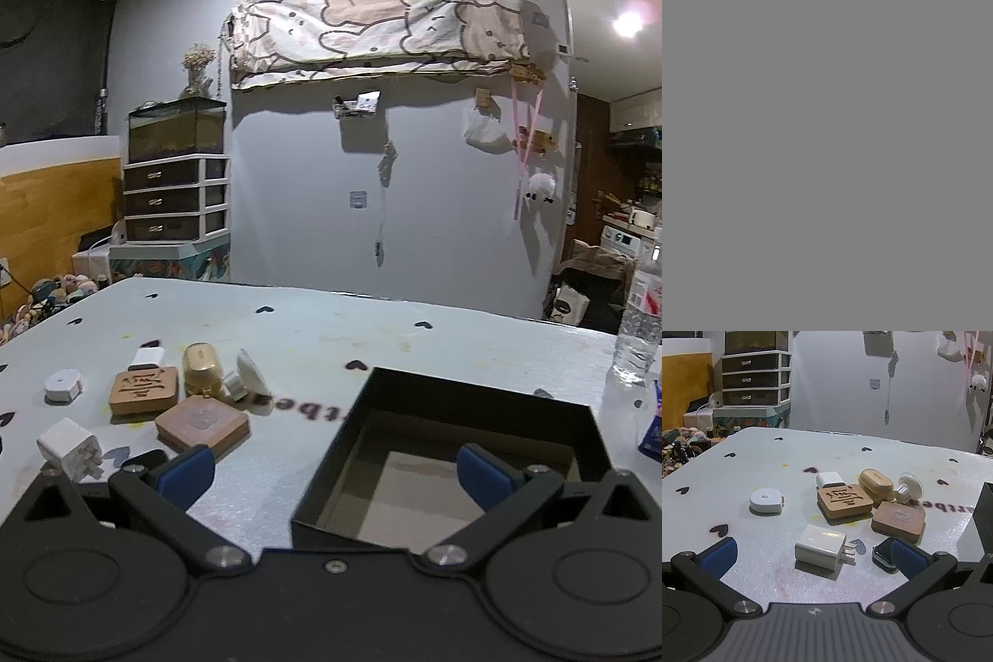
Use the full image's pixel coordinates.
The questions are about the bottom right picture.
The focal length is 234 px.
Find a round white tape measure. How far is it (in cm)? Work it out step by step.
Pixel: (765, 501)
Endpoints: (749, 502), (784, 502)
Apparent size = 784 - 749 = 35 px
Real size ≈ 5.4 cm
Distance from the camera = focal length × real size / apparent size = 234 × 5.4 / 35 = 36.1 cm
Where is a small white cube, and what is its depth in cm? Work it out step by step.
Pixel: (829, 479)
Endpoints: (816, 481), (841, 478)
Apparent size = √((841 - 816)² + (481 - 478)²) = 25 px
Real size ≈ 4.4 cm
Distance from the camera = focal length × real size / apparent size = 234 × 4.4 / 25 = 41.2 cm
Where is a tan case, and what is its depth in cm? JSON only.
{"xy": [876, 482], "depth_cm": 37.0}
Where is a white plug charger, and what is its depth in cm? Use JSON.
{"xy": [820, 547], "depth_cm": 25.4}
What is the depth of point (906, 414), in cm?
115.2
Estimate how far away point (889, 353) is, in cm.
102.3
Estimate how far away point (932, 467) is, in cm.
52.1
